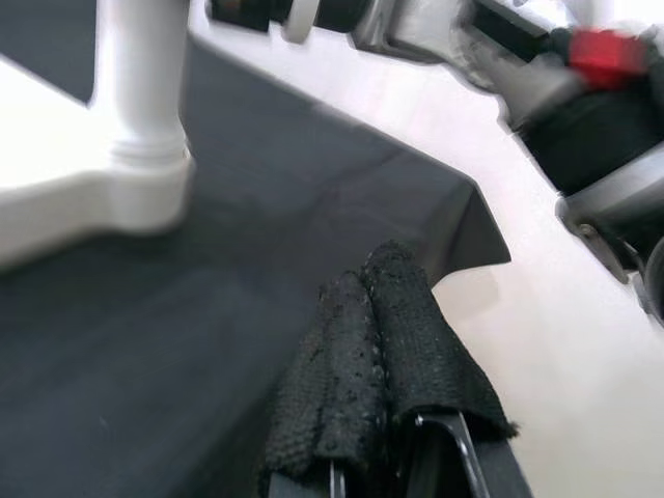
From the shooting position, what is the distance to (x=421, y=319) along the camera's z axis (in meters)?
0.068

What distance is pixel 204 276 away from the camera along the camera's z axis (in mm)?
222

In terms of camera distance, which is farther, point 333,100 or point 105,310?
point 333,100

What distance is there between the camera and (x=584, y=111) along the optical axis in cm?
16.8

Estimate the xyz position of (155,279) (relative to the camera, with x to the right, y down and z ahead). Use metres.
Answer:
(-0.090, 0.016, 0.211)

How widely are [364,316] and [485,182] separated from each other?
48.1 centimetres

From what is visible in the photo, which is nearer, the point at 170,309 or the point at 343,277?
the point at 343,277

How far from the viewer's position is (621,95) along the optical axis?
6.38 inches

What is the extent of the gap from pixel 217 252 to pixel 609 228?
193 mm

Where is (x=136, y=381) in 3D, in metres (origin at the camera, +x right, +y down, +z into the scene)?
(-0.079, 0.053, 0.166)

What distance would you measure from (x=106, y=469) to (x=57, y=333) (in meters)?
0.063

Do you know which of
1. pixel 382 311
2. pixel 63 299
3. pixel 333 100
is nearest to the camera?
pixel 382 311

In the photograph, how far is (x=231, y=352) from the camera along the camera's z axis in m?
0.191

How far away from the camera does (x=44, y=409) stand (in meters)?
0.148

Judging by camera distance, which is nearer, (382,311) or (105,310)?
(382,311)

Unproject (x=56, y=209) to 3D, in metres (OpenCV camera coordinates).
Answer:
(-0.126, -0.018, 0.189)

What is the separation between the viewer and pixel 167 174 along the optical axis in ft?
0.702

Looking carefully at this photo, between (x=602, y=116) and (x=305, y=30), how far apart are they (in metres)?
0.131

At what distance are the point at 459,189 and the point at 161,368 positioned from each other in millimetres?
361

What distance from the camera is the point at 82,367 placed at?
0.163 meters

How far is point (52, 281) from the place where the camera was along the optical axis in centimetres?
19.1

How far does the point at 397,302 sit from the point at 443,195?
0.372m

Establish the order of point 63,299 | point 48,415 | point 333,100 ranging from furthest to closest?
point 333,100 → point 63,299 → point 48,415
